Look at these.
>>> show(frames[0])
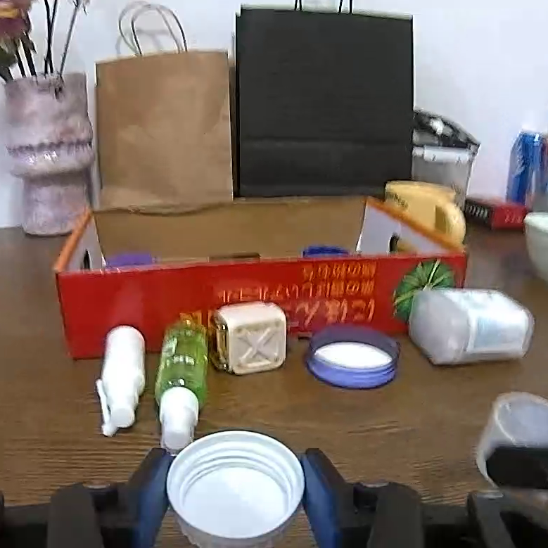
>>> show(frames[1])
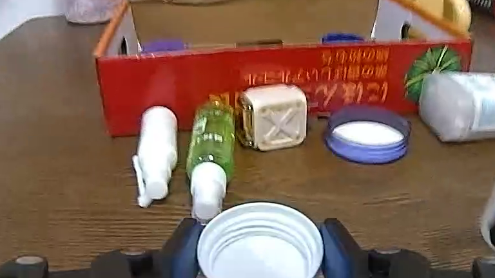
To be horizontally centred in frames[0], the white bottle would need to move right.
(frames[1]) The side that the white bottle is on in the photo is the left.
